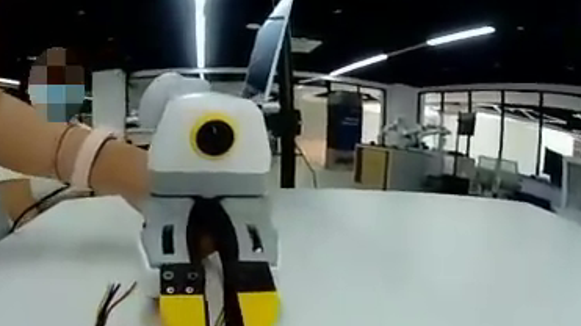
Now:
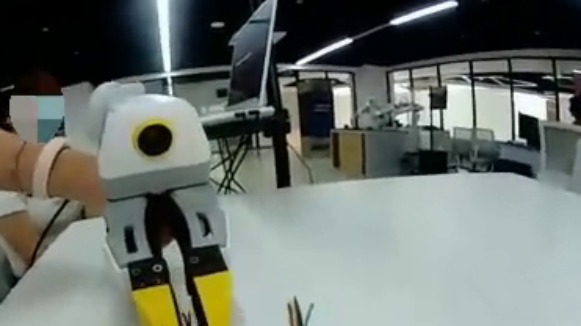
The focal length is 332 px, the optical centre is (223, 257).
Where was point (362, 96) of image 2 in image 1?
[391, 114]
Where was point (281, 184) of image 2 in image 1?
[284, 184]
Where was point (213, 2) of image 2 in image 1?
[251, 3]
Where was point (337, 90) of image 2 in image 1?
[367, 105]
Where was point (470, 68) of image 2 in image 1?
[502, 98]
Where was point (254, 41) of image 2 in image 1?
[270, 39]
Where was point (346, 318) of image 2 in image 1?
[288, 319]
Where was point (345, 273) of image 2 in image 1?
[308, 273]
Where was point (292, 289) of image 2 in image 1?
hidden
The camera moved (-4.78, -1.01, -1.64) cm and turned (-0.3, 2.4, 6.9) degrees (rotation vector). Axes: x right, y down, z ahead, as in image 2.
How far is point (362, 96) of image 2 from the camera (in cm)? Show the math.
In image 1: (391, 114)
Lens distortion: too large to triangulate
Depth ≈ 514.2 cm
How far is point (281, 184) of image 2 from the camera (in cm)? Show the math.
In image 1: (284, 184)
Lens distortion: small
With the camera's turn undone = (284, 184) rotated by (0.3, -2.4, -6.9) degrees = (261, 177)
Disparity in x = 261 - 281 = -20 px
Pixels from centre = 261 - 223 = 38 px
Depth = (focal length · move right - pixels from centre · move ahead) / disparity = (332 · (-4.78) - 38 · (-1.64)) / (-20) = (-1586.96 - (-62.32)) / (-20) = -1524.64 / (-20) = 76.2 cm
